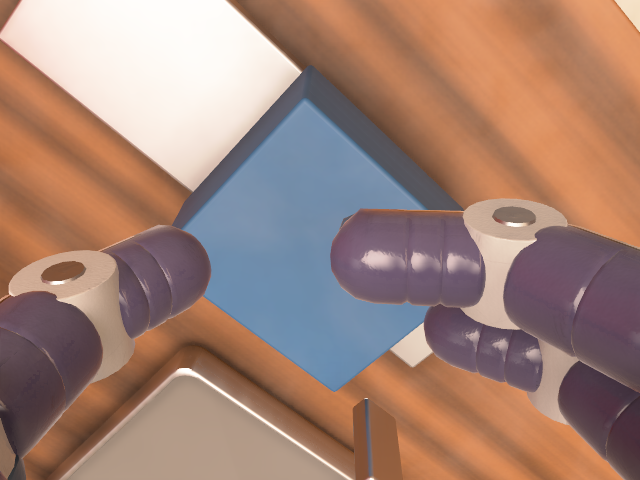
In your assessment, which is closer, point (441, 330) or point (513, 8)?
point (441, 330)

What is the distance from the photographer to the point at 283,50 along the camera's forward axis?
257mm

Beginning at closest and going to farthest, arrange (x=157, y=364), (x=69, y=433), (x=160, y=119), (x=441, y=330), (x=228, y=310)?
1. (x=441, y=330)
2. (x=228, y=310)
3. (x=160, y=119)
4. (x=157, y=364)
5. (x=69, y=433)

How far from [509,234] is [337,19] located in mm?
195

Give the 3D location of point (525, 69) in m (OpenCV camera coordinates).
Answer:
(0.092, -0.076, 0.268)

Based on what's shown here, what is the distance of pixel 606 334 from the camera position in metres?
0.078

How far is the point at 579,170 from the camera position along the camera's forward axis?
0.290 meters

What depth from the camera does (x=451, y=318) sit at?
11.6 cm

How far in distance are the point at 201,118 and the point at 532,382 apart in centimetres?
20.2

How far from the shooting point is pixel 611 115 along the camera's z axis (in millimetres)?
277

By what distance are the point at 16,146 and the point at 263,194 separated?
145 mm

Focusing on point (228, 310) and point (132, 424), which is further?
point (132, 424)

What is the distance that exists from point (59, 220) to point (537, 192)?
0.793 ft

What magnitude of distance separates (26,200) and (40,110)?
0.049 meters

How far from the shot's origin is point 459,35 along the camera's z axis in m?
0.262

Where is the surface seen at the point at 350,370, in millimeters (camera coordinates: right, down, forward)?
(13, 57, 262)

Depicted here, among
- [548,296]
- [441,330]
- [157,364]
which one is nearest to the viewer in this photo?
[548,296]

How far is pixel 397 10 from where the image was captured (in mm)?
258

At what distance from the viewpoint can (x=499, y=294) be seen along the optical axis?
0.309 ft

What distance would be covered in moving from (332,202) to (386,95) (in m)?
0.077

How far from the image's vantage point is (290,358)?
0.851ft

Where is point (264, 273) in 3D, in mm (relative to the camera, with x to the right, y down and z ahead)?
(-22, 13, 239)

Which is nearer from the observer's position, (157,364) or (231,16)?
(231,16)
